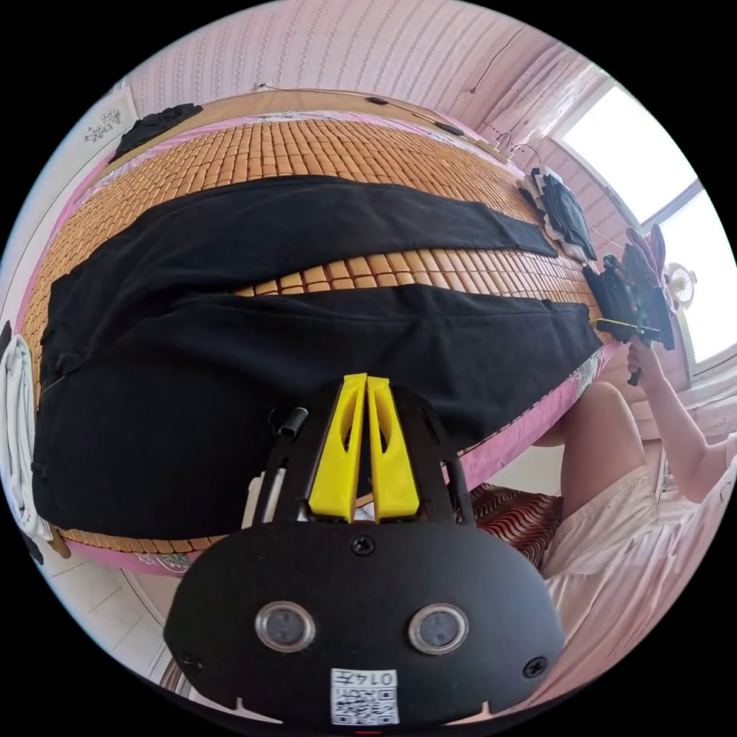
Give me the range from the camera to the surface at 192,439.
=> 13.2 cm
What's the depth to the surface at 312,451?
=> 7.7 cm
What depth would a depth sensor at the camera report for the surface at 450,297?
=> 23.3 cm
Estimate depth: the surface at 430,200.
=> 29.6 cm
How far is the surface at 399,225 from where the picture was taken?
=> 25.0 cm
